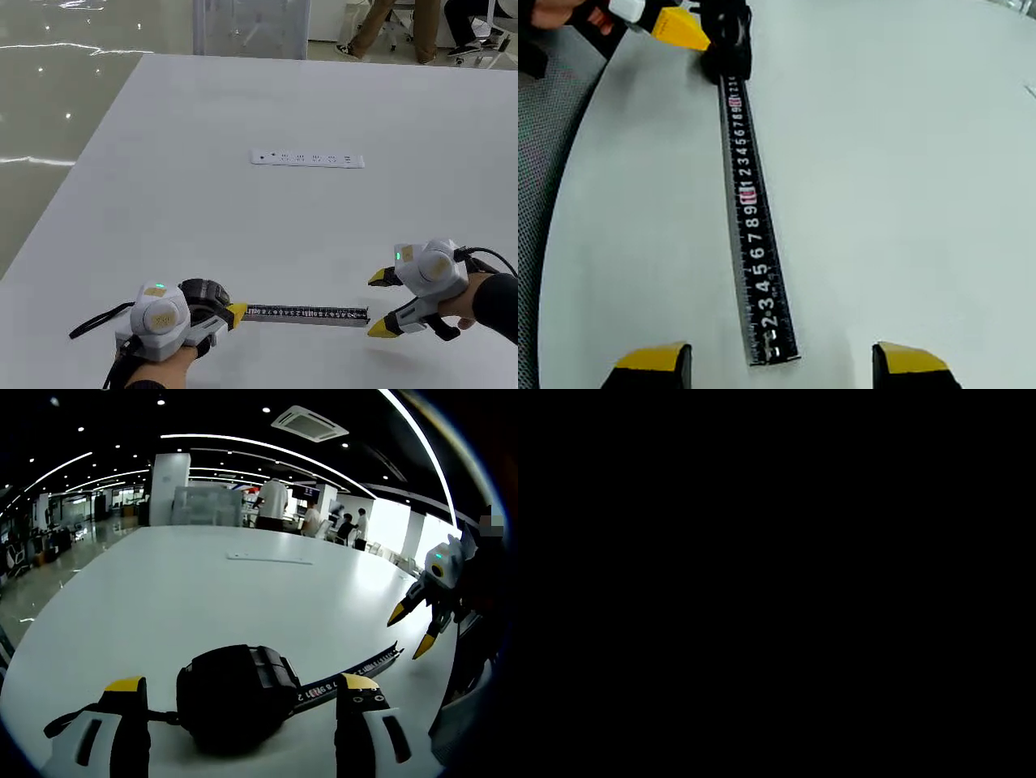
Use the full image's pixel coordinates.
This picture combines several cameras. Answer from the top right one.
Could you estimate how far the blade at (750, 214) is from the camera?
Looks like 18 centimetres.
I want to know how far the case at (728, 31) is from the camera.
Approximately 23 centimetres.
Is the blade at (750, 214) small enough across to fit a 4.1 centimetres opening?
Yes
